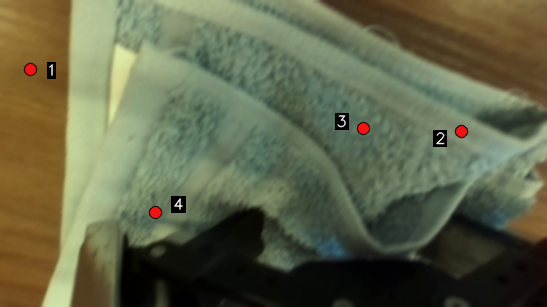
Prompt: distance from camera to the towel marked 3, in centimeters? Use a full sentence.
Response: Along the camera's viewing axis, the towel marked 3 is 11.0 centimeters out.

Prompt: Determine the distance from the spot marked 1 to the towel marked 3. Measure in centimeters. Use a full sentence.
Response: The estimated distance from the towel marked 3 to the spot marked 1 is 11.8 centimeters.

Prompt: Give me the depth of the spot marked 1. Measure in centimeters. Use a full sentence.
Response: The distance between the lens and the spot marked 1 is 11.0 centimeters.

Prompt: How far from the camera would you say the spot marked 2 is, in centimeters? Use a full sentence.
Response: From the look of it, the spot marked 2 is 10.6 centimeters from the camera.

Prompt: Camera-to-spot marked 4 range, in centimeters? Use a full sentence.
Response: The scene depth at the spot marked 4 is 12.7 centimeters.

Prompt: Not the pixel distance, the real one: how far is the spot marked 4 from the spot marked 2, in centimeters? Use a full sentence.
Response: The estimated distance from the spot marked 2 to the spot marked 4 is 11.7 centimeters.

